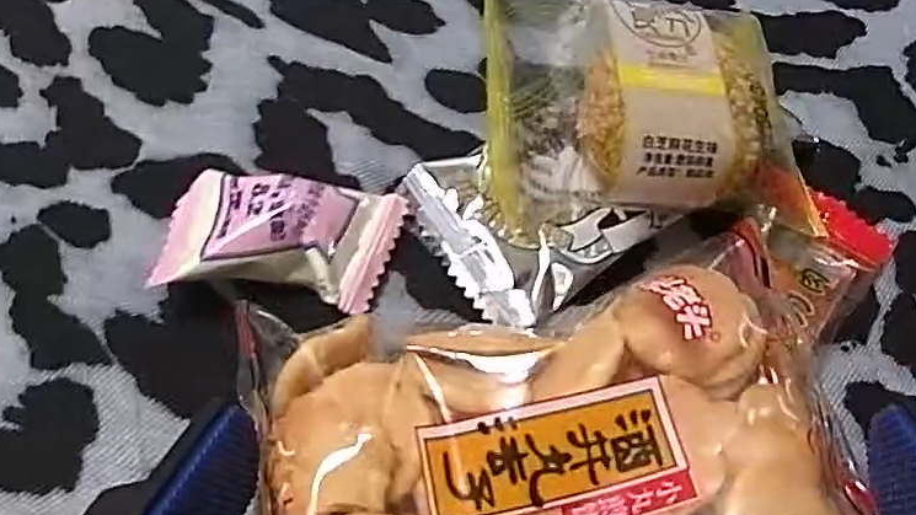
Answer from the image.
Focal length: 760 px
> If a caption for this image read 'the pink packet near [271, 236] is on the left, the red-orange packet near [823, 262] is on the right', would the caption contain an error?
1) no
2) yes
1)
> From the camera, which is not to the right of the other, the red-orange packet near [823, 262] or the yellow packet near [639, 114]?
1) the red-orange packet
2) the yellow packet
2)
> Does moving the yellow packet near [639, 114] leftward, as the camera sees it, eat into the gap between it and the pink packet near [271, 236]?
1) no
2) yes
2)
